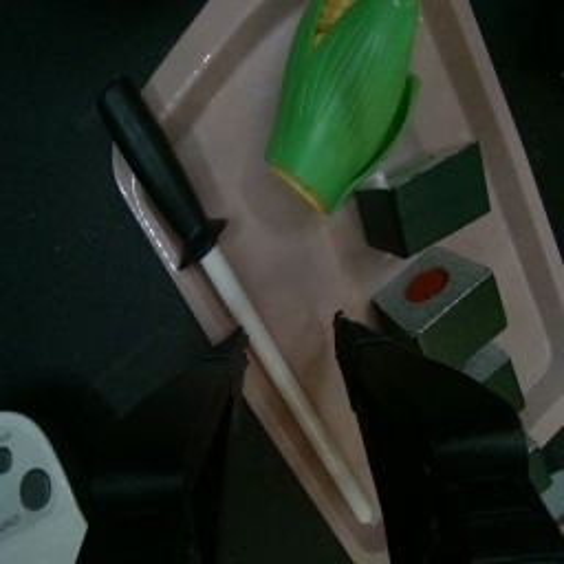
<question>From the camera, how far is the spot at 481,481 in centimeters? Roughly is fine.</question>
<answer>Approximately 7 cm.</answer>
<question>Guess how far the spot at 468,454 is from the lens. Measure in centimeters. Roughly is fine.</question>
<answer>Approximately 7 cm.</answer>
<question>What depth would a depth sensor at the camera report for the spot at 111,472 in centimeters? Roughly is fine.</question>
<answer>Approximately 7 cm.</answer>
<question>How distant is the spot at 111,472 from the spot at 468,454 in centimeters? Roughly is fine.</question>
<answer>Approximately 7 cm.</answer>
